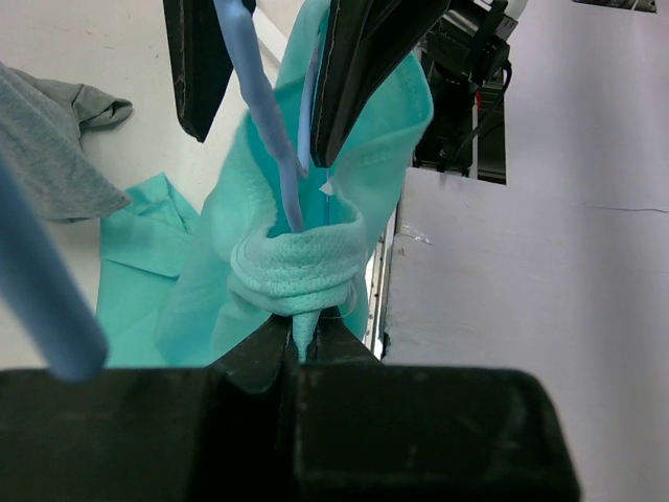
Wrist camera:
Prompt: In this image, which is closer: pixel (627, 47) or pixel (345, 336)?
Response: pixel (345, 336)

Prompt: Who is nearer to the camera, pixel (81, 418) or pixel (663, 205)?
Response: pixel (81, 418)

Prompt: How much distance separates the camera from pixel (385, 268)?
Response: 44.1 cm

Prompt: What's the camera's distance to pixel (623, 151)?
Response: 51.9 cm

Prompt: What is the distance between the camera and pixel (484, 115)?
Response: 52.7 cm

